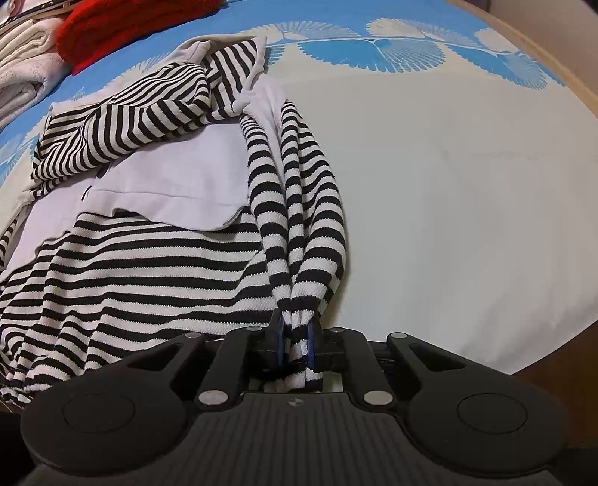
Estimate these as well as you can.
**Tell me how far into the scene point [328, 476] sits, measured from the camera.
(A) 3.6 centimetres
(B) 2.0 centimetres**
(A)

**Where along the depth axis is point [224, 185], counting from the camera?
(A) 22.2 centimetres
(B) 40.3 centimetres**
(A)

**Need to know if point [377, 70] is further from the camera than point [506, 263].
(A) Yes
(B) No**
(A)

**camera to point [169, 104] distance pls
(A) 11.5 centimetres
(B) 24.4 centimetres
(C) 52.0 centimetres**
(B)

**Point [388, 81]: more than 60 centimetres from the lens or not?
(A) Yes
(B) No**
(B)

